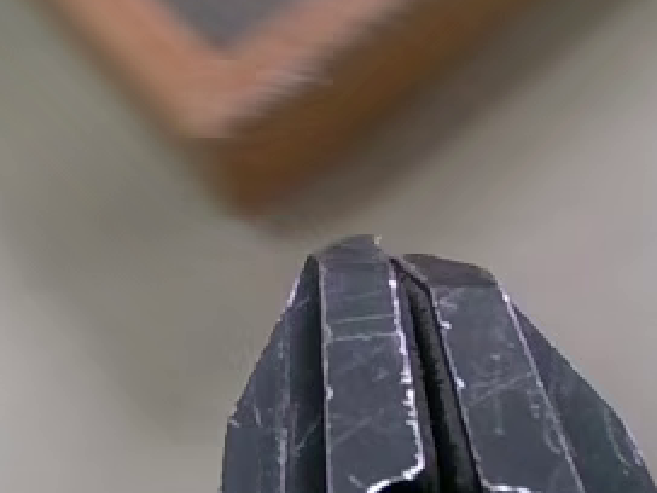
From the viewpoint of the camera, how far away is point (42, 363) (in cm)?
14.1

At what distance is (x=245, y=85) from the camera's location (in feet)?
0.420

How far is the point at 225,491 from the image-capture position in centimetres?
6.8

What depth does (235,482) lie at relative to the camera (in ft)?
0.225

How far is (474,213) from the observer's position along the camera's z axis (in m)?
0.141

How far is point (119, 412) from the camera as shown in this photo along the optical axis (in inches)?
5.32

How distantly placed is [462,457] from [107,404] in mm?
82

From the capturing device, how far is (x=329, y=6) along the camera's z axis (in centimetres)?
13.4

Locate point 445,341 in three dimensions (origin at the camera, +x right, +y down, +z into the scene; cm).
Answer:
(0.9, 0.8, 7.5)

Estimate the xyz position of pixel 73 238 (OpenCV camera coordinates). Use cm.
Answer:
(-4.1, -0.1, 15.3)

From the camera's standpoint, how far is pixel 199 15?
13.6 cm

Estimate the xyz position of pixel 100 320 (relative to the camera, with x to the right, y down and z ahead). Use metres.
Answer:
(-0.034, 0.011, 0.144)

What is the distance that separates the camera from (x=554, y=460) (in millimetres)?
65

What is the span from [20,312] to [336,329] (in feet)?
0.280
